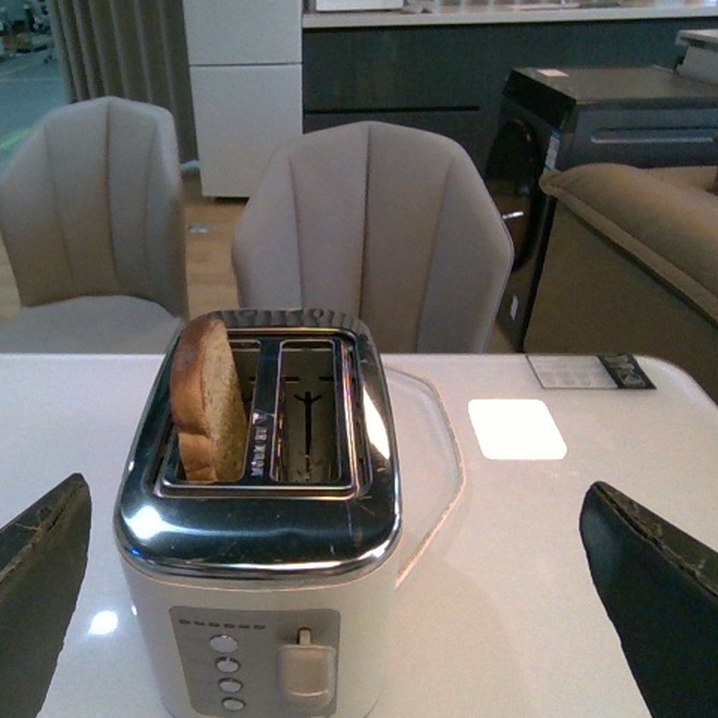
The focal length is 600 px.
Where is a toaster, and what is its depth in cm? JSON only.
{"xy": [261, 576], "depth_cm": 27.1}
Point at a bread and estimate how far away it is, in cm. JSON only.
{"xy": [204, 382], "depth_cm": 33.0}
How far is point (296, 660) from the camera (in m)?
0.280
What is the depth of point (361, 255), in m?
1.147
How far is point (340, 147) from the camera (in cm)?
108.2
